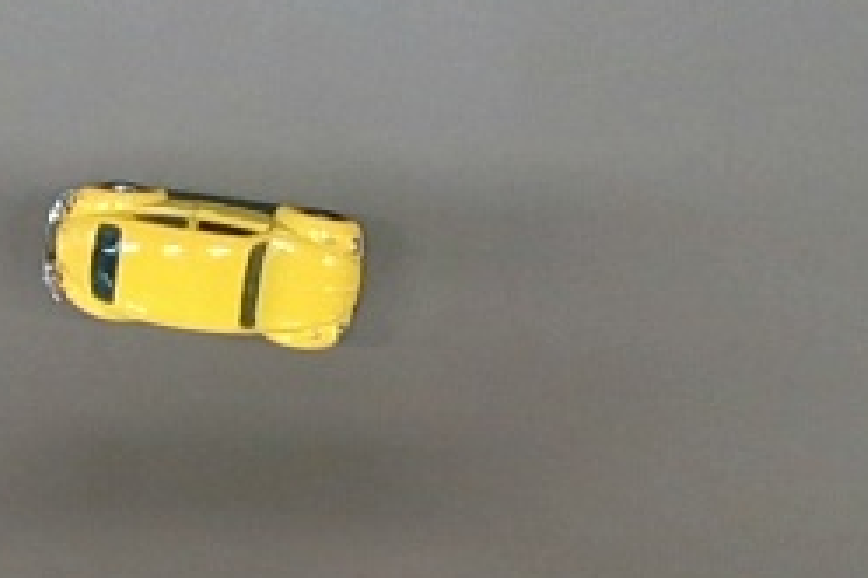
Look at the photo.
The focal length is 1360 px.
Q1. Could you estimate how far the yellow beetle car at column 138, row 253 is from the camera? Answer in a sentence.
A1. From the lens, the yellow beetle car at column 138, row 253 is about 44.6 cm away.

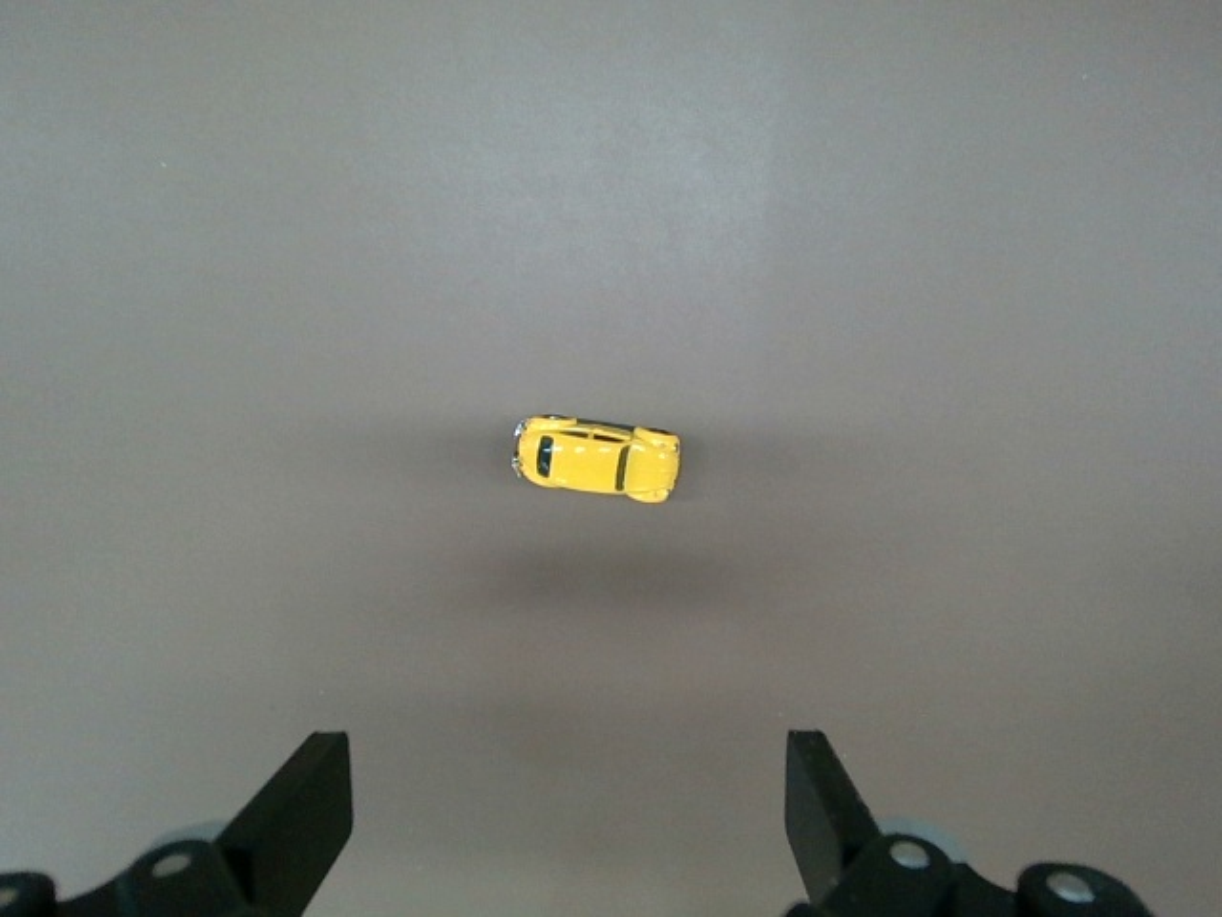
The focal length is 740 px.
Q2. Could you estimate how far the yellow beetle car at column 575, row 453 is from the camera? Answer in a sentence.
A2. From the lens, the yellow beetle car at column 575, row 453 is about 46.4 cm away.

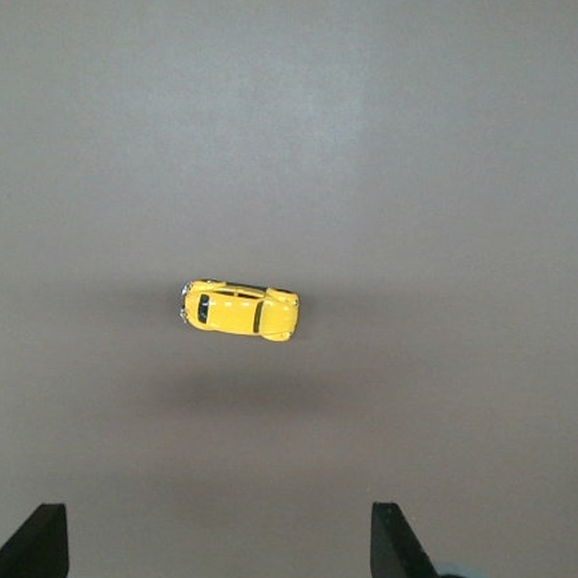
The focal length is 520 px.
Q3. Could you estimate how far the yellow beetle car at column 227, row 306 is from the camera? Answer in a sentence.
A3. From the lens, the yellow beetle car at column 227, row 306 is about 45.8 cm away.

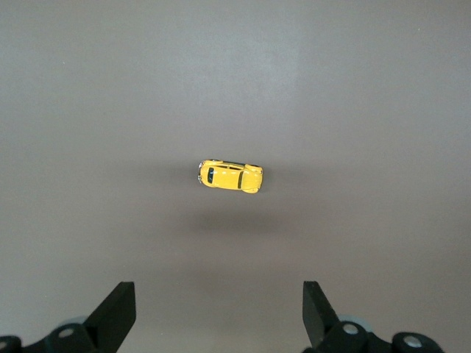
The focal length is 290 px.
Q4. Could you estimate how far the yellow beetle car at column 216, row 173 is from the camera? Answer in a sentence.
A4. From the lens, the yellow beetle car at column 216, row 173 is about 46.4 cm away.

